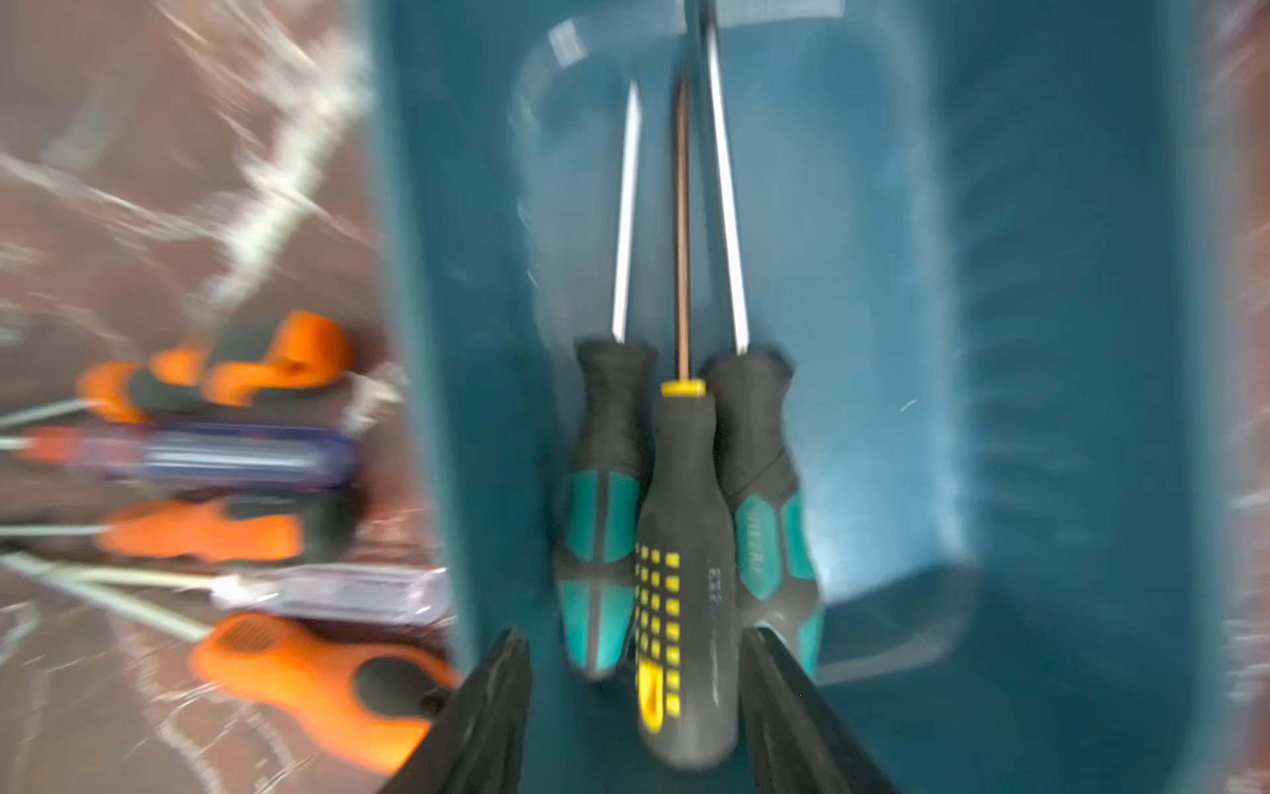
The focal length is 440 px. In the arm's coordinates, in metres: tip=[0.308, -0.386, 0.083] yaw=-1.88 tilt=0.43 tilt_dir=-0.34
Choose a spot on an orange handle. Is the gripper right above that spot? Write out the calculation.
Orange handle: pixel (161, 527)
Going straight down, the gripper lands at: (632, 581)
Error right in the picture ≈ -0.157 m
Error up in the picture ≈ 0.008 m
Picture right, in the arm's axes = (cos(yaw), sin(yaw)) = (cos(-1.88), sin(-1.88)) = (-0.304, -0.953)
Picture up, in the arm's axes = (-sin(yaw), cos(yaw)) = (0.953, -0.304)
Move = error right * picture right + error up * picture up = -0.157 * (-0.304, -0.953) + 0.008 * (0.953, -0.304) = (0.055, 0.147) m
New position = tip + move = (0.308, -0.386) + (0.055, 0.147) = (0.363, -0.239) m
Length of the move = sqrt(0.055^2 + 0.147^2) = 0.157 m
Lined up (within 0.02 m)? 0.157 >= 0.02, so no
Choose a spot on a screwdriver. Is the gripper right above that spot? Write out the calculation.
Screwdriver: pixel (592, 558)
Going straight down, the gripper lands at: (632, 581)
Error right in the picture ≈ -0.012 m
Error up in the picture ≈ 0.005 m
Picture right, in the arm's axes = (cos(yaw), sin(yaw)) = (cos(-1.88), sin(-1.88)) = (-0.304, -0.953)
Picture up, in the arm's axes = (-sin(yaw), cos(yaw)) = (0.953, -0.304)
Move = error right * picture right + error up * picture up = -0.012 * (-0.304, -0.953) + 0.005 * (0.953, -0.304) = (0.008, 0.010) m
New position = tip + move = (0.308, -0.386) + (0.008, 0.010) = (0.316, -0.376) m
Length of the move = sqrt(0.008^2 + 0.010^2) = 0.013 m
Lined up (within 0.02 m)? 0.013 < 0.02, so yes
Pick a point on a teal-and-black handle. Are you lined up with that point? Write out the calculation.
Teal-and-black handle: pixel (747, 382)
Going straight down, the gripper lands at: (632, 581)
Error right in the picture ≈ 0.035 m
Error up in the picture ≈ 0.052 m
Picture right, in the arm's axes = (cos(yaw), sin(yaw)) = (cos(-1.88), sin(-1.88)) = (-0.304, -0.953)
Picture up, in the arm's axes = (-sin(yaw), cos(yaw)) = (0.953, -0.304)
Move = error right * picture right + error up * picture up = 0.035 * (-0.304, -0.953) + 0.052 * (0.953, -0.304) = (0.039, -0.049) m
New position = tip + move = (0.308, -0.386) + (0.039, -0.049) = (0.347, -0.435) m
Length of the move = sqrt(0.039^2 + (-0.049)^2) = 0.063 m
Lined up (within 0.02 m)? 0.063 >= 0.02, so no
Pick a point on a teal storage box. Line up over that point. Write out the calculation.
Teal storage box: pixel (976, 196)
Going straight down, the gripper lands at: (632, 581)
Error right in the picture ≈ 0.105 m
Error up in the picture ≈ 0.105 m
Picture right, in the arm's axes = (cos(yaw), sin(yaw)) = (cos(-1.88), sin(-1.88)) = (-0.304, -0.953)
Picture up, in the arm's axes = (-sin(yaw), cos(yaw)) = (0.953, -0.304)
Move = error right * picture right + error up * picture up = 0.105 * (-0.304, -0.953) + 0.105 * (0.953, -0.304) = (0.068, -0.132) m
New position = tip + move = (0.308, -0.386) + (0.068, -0.132) = (0.376, -0.518) m
Length of the move = sqrt(0.068^2 + (-0.132)^2) = 0.148 m
Lined up before moving (within 0.02 m)? 0.148 >= 0.02, so no
